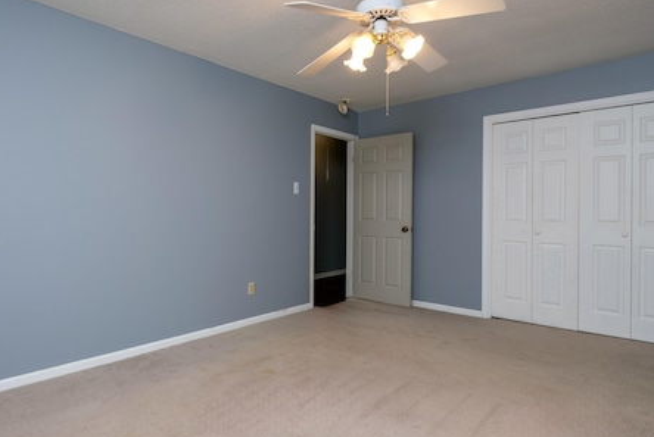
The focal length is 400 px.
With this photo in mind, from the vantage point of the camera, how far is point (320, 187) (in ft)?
22.6

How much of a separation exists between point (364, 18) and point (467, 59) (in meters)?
1.83

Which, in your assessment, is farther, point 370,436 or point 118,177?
point 118,177

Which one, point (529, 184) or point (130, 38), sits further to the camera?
point (529, 184)

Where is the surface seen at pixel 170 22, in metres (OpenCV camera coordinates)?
(-1.13, -1.40, 2.77)

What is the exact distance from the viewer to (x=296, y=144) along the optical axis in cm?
448

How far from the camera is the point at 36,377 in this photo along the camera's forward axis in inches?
96.8

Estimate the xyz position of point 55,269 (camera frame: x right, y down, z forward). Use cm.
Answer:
(-184, 35, 256)

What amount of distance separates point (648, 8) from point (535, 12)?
71 centimetres

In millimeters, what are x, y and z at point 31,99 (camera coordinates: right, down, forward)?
(-1917, -773, 2433)

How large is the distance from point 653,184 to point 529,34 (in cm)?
175

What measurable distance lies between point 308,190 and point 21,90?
9.44 ft

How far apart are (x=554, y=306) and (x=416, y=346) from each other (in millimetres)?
1635

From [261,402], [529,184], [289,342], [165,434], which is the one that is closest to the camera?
[165,434]

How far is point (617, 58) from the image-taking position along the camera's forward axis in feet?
12.2

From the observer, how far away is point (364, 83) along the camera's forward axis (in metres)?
4.18

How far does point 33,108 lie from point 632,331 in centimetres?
505

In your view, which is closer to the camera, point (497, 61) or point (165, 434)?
point (165, 434)

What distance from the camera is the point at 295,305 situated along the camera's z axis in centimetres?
449

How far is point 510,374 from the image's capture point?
291cm

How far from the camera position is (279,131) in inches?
167

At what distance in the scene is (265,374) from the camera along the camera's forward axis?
9.04 ft

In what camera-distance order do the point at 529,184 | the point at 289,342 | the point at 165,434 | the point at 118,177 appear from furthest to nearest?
the point at 529,184 > the point at 289,342 > the point at 118,177 > the point at 165,434
